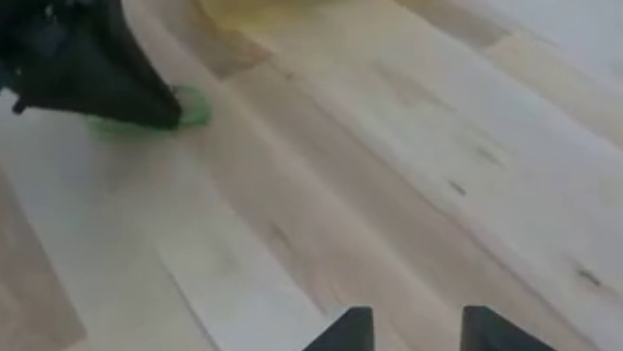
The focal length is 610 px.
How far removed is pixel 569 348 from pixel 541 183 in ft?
0.298

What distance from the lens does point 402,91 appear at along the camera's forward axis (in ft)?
1.175

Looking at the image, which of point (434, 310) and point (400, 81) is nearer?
point (434, 310)

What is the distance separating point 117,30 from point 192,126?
0.064 meters

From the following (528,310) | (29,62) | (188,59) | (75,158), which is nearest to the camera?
(528,310)

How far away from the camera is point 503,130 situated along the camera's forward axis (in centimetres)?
32.6

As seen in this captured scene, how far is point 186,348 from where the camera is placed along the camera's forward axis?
26.4 cm

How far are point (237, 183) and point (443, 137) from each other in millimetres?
113

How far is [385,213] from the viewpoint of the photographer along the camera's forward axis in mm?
299

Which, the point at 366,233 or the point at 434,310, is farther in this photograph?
the point at 366,233

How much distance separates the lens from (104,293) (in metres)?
0.290

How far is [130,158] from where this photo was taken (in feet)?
1.148

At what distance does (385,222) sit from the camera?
0.967ft

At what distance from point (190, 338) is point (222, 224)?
0.063 metres

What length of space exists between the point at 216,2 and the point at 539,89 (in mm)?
210

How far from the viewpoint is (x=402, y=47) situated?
38.5 cm

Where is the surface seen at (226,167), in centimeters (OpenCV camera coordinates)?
(-4.5, -0.4, 33.4)

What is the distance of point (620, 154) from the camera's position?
0.303 metres

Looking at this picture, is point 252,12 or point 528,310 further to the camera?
point 252,12

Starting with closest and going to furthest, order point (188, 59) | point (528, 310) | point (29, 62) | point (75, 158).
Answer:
point (528, 310) < point (29, 62) < point (75, 158) < point (188, 59)

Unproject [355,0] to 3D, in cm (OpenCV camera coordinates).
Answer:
(3.1, -11.8, 42.5)

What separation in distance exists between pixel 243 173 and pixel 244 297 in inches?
3.05

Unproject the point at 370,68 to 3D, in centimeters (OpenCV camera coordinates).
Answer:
(3.6, -6.4, 37.5)
